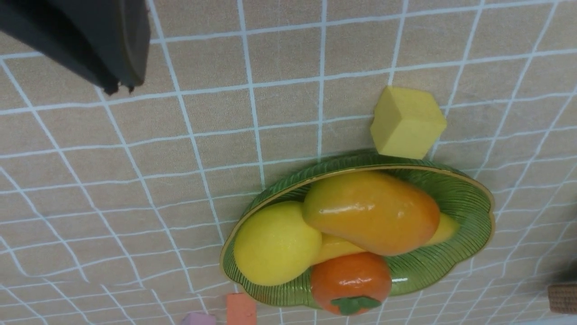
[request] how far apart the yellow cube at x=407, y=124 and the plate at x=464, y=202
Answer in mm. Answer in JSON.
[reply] {"value_mm": 142}
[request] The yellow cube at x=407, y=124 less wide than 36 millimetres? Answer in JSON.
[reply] {"value": false}
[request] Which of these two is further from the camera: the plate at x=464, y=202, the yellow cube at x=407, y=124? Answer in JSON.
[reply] {"value": "plate"}
